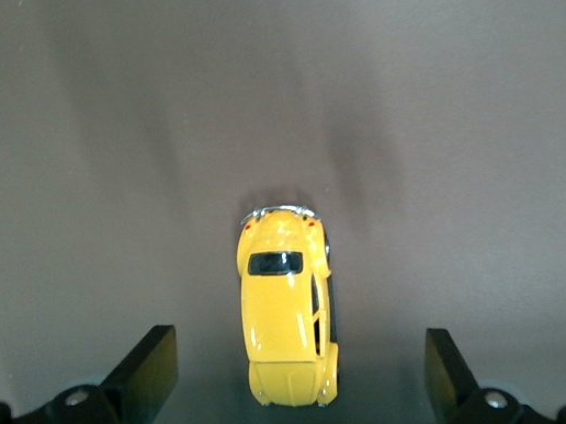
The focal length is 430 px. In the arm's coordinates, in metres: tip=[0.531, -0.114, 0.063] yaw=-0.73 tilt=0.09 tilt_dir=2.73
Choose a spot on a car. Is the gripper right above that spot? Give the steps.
Car: pixel (287, 328)
Where the gripper would land: (317, 292)
Error right in the picture ≈ -0.014 m
Error up in the picture ≈ -0.014 m
Picture right, in the arm's axes = (cos(yaw), sin(yaw)) = (cos(-0.73), sin(-0.73)) = (0.745, -0.667)
Picture up, in the arm's axes = (-sin(yaw), cos(yaw)) = (0.667, 0.745)
Move = error right · picture right + error up · picture up = -0.014 · (0.745, -0.667) + (-0.014) · (0.667, 0.745) = (-0.020, -0.001) m
New position = tip + move = (0.531, -0.114) + (-0.020, -0.001) = (0.511, -0.115) m
Distance to move = √((-0.020)² + (-0.001)²) = 0.02002 m
Lined up (within 0.02 m)? 0.02002 ≥ 0.02, so no
